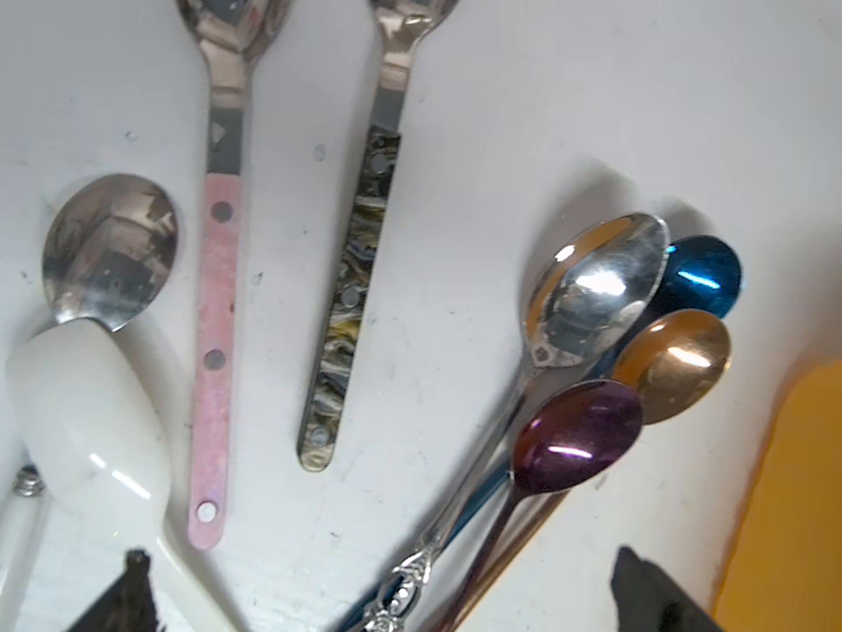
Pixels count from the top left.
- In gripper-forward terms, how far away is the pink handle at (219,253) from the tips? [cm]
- 11.6 cm.
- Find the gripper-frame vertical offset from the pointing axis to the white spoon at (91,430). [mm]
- 32 mm down.
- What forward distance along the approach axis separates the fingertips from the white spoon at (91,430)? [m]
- 0.071 m.
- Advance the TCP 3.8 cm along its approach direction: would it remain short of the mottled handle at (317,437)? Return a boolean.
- True
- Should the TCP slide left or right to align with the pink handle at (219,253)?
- Left.
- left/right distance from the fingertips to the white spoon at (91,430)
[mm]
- 87 mm to the left.
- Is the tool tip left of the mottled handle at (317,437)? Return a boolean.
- False
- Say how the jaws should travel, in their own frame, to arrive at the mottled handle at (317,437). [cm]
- 2.4 cm to the left, 5.5 cm down and 9.3 cm forward.
